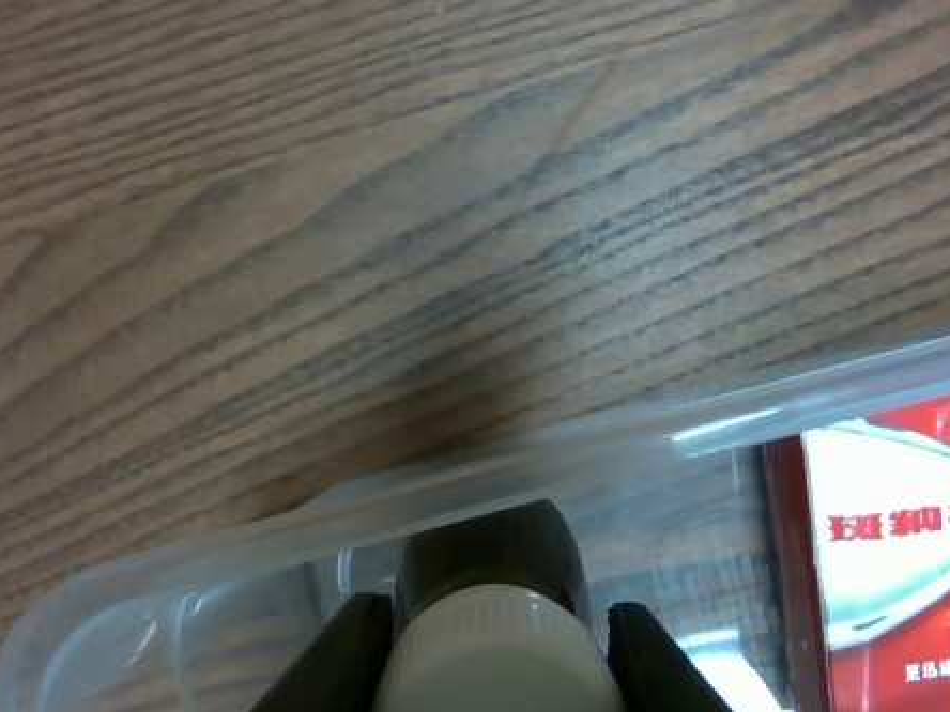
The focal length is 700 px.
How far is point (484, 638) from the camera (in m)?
0.079
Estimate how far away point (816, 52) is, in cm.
17.6
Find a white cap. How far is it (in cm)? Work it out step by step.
Position in the image: (499, 695)
Opposite edges: (384, 676), (610, 676)
Size in pixels = 610 − 384 = 226 px
True size ≈ 2.6 cm
Depth = focal length × true size / size in pixels = 700 × 2.6 / 226 = 8.1 cm
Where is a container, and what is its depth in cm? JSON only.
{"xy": [142, 655], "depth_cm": 19.5}
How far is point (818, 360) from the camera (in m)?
0.180
